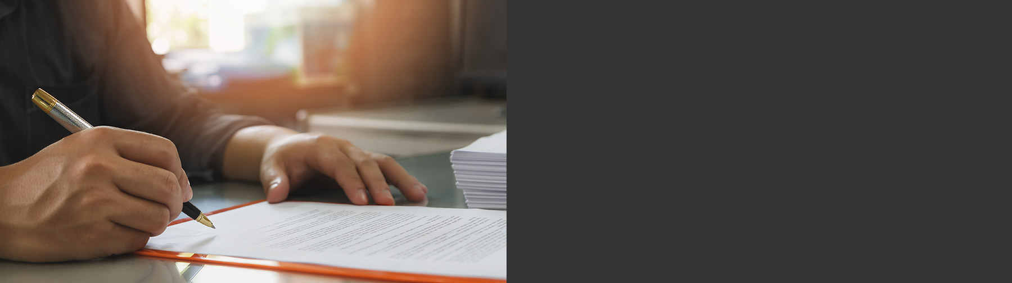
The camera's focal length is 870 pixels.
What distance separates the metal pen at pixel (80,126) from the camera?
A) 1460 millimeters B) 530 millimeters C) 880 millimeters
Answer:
B
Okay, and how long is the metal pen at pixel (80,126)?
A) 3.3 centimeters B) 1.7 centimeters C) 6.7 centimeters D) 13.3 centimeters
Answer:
D
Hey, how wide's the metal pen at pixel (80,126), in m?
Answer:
0.009 meters
